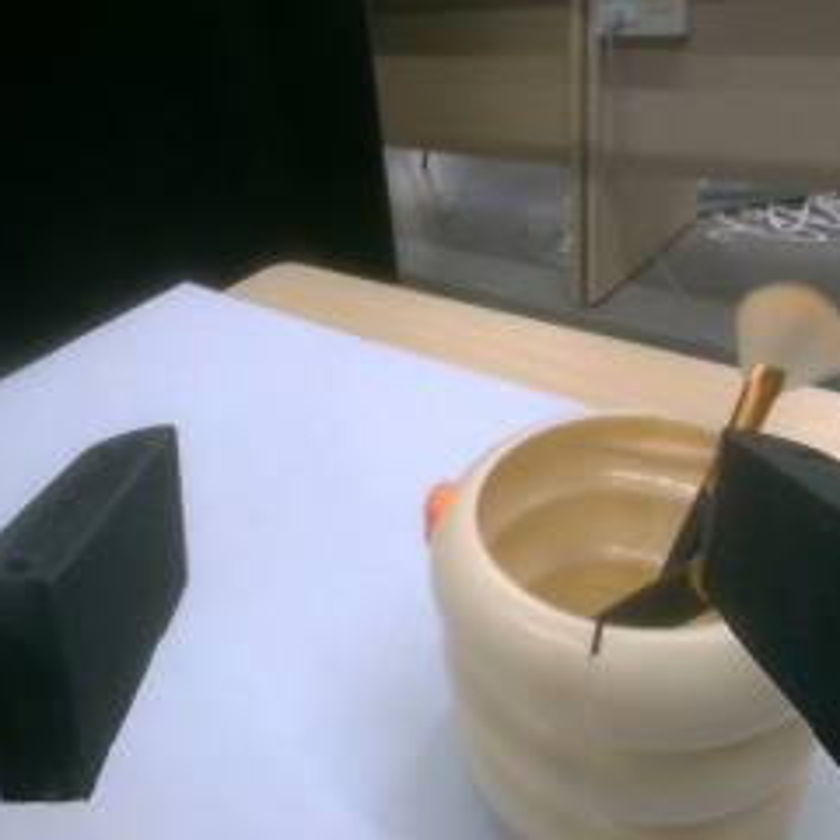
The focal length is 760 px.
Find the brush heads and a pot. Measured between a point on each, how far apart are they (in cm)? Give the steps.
Brush heads: pixel (792, 330), depth ≈ 19.0 cm
Pot: pixel (610, 698), depth ≈ 16.0 cm
Difference across the image ≈ 9.8 cm
Depth difference = 19.0 - 16.0 = 3.0 cm
Total distance = sqrt(difference across the image^2 + depth difference^2) = sqrt(9.8^2 + 3.0^2) = 10.2 cm
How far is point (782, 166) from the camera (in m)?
1.374
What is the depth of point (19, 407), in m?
0.477
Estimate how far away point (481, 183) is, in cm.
242.8
